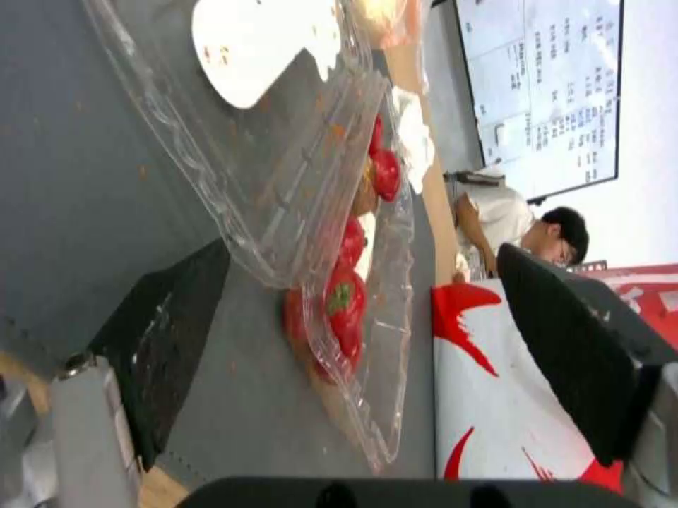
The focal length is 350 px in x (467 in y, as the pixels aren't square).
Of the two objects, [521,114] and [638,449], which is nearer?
[638,449]

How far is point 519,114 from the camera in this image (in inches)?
109.15

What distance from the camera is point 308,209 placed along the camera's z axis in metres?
0.190

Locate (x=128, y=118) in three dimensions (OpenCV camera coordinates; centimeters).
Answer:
(-6.3, -3.1, 10.2)

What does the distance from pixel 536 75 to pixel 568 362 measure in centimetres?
304.6

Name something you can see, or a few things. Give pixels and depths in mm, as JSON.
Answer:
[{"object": "tray", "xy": [297, 176], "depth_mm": 186}]

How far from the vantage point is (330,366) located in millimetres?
145

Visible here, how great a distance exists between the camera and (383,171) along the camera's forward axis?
0.823ft

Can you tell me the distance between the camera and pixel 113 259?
0.307 feet

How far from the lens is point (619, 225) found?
2841mm

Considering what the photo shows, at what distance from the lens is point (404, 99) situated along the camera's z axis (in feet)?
1.270

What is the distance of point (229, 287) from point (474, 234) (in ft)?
6.425

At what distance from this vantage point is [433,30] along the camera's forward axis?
272.2 centimetres

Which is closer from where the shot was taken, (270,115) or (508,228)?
(270,115)

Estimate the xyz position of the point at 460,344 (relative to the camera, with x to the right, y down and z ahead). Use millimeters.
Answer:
(140, 75, 390)

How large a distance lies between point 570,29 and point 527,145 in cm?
72.2

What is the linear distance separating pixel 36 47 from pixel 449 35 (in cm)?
309.6

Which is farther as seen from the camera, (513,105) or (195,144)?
(513,105)
